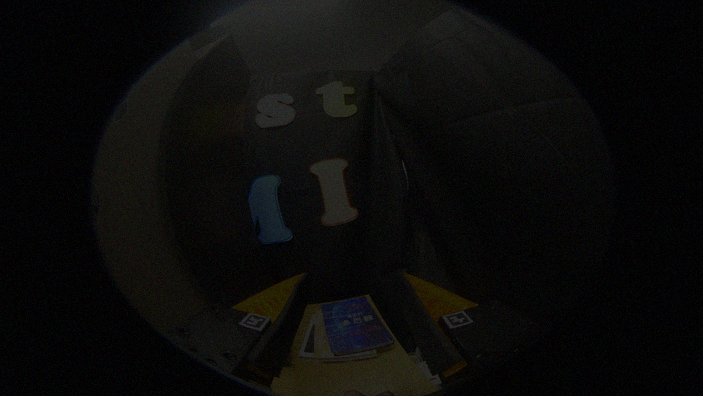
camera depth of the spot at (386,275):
796 millimeters.
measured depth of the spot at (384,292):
799 millimeters.
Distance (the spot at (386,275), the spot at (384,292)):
118 millimeters.
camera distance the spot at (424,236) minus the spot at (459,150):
284 millimeters.
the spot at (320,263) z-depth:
730 millimeters.
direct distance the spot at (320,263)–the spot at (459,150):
725 millimeters.
